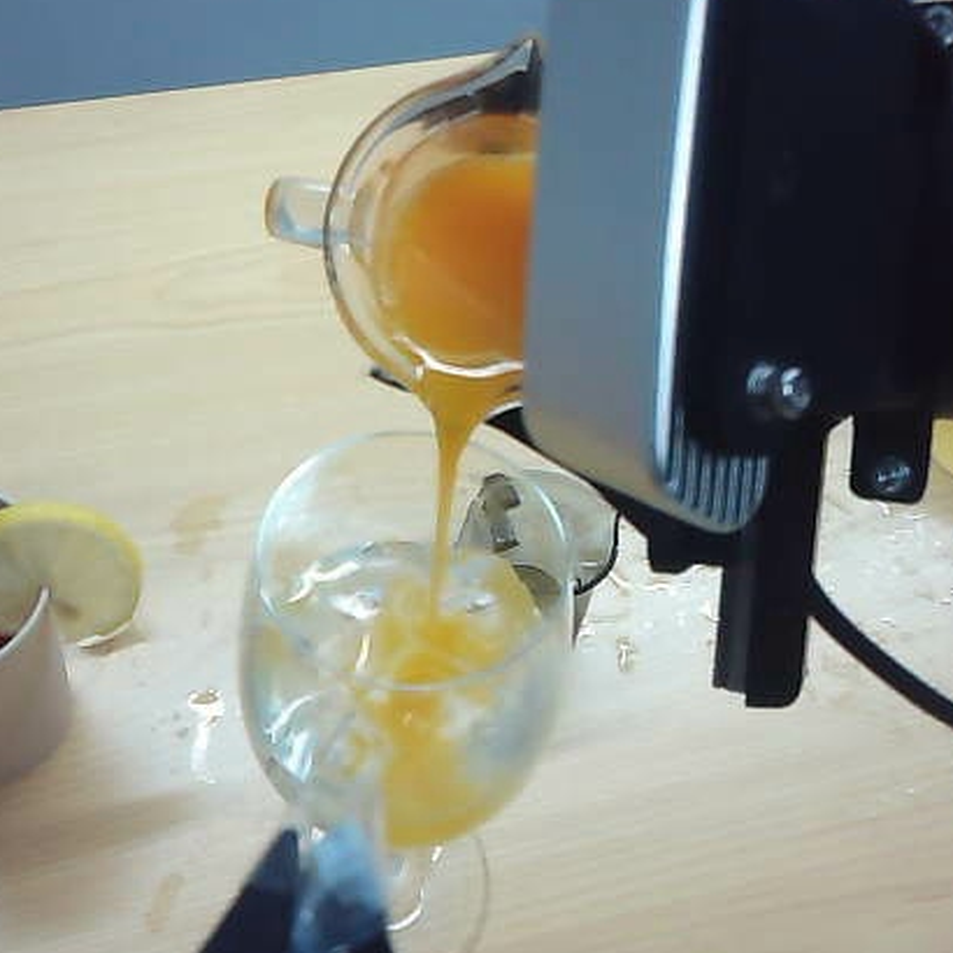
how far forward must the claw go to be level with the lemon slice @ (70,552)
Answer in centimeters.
Around 20.5cm.

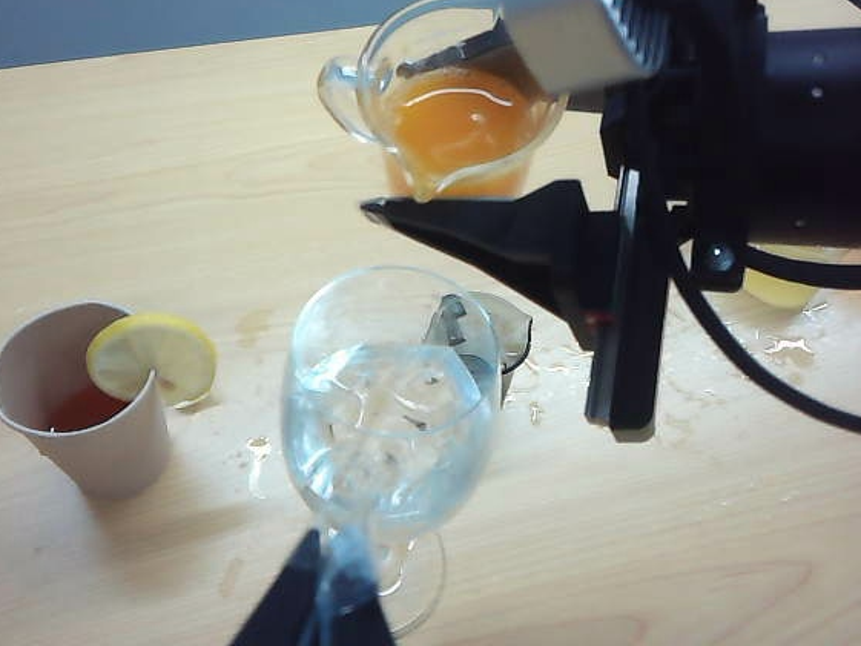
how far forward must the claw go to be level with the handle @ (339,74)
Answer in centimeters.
Around 15.9cm.

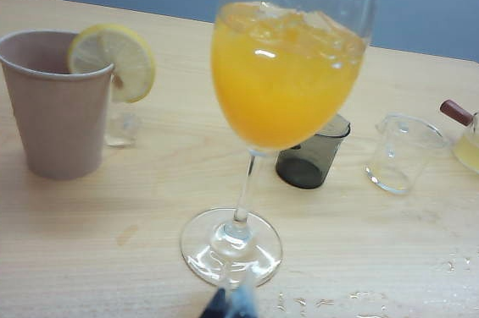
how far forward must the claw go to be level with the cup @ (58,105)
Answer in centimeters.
Around 16.9cm.

